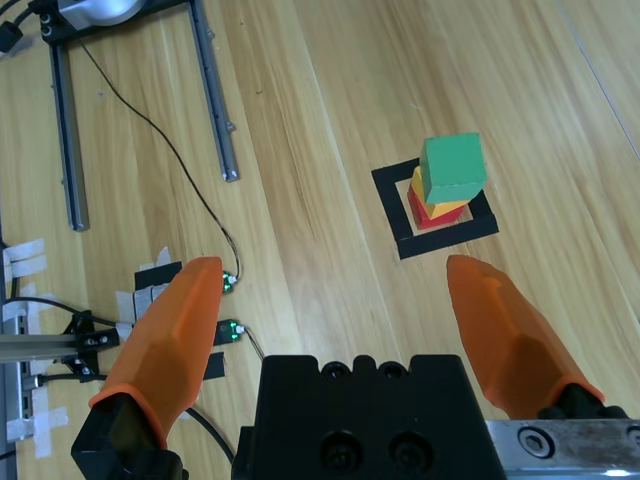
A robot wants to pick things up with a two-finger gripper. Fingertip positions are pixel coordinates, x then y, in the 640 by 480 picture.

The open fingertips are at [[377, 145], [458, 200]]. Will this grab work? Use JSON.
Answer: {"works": false, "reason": "finger_hits_object"}

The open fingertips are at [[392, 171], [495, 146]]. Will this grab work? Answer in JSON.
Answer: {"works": true}

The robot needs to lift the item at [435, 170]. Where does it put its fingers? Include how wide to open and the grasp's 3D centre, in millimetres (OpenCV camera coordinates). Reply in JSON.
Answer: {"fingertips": [[396, 187], [500, 165]], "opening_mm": 85, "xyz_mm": [104, -59, 318]}

